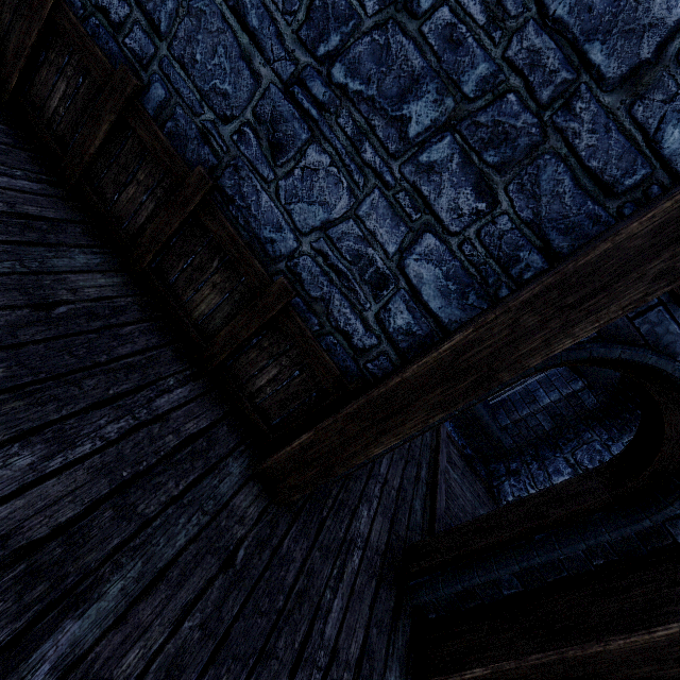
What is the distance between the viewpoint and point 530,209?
6.49 ft

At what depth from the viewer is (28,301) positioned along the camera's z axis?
6.96 ft

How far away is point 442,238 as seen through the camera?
7.07 ft

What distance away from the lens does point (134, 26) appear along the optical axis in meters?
2.48

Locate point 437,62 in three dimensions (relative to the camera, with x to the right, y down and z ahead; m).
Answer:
(0.56, -1.61, 1.97)

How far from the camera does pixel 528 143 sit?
1.92m

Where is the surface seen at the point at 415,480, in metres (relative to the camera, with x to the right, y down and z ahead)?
(1.08, 2.01, 4.84)

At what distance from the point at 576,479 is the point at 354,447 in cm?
199

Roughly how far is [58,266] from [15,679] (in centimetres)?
228

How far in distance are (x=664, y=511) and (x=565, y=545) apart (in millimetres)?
671

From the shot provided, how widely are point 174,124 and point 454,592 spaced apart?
14.3ft

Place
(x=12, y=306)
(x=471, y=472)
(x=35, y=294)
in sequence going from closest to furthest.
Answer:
(x=12, y=306) < (x=35, y=294) < (x=471, y=472)

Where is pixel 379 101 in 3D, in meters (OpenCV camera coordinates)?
(0.25, -1.47, 2.10)

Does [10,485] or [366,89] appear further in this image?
[366,89]

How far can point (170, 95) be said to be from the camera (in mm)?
2510

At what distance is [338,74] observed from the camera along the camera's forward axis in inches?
84.1

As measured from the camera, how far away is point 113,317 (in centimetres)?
253

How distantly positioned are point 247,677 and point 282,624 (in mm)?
344

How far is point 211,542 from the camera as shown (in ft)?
6.98

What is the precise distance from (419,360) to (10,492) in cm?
216

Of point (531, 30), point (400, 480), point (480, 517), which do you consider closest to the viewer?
point (531, 30)

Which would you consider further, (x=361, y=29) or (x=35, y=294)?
(x=35, y=294)
